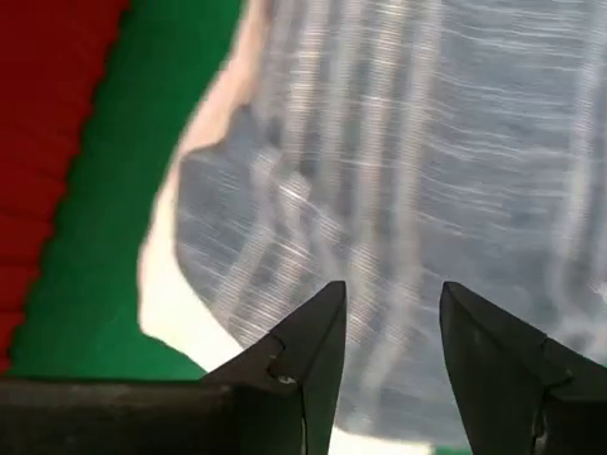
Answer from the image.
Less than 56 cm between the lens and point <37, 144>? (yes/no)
yes
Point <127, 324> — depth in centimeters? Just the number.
28.5
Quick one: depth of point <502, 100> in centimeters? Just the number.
23.1
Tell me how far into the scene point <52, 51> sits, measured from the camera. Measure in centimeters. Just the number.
28.3
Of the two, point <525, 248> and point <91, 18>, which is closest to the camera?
point <525, 248>
